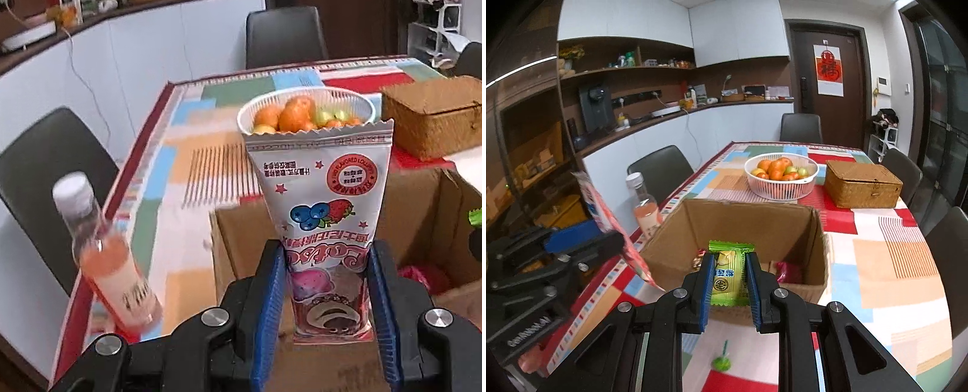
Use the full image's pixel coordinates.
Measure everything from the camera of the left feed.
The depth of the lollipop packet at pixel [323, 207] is 10.4 centimeters.
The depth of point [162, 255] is 51.1 centimeters.
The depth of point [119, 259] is 35.6 centimeters.
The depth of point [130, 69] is 195.4 centimeters.
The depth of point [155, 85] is 201.7 centimeters.
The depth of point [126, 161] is 76.5 centimeters.
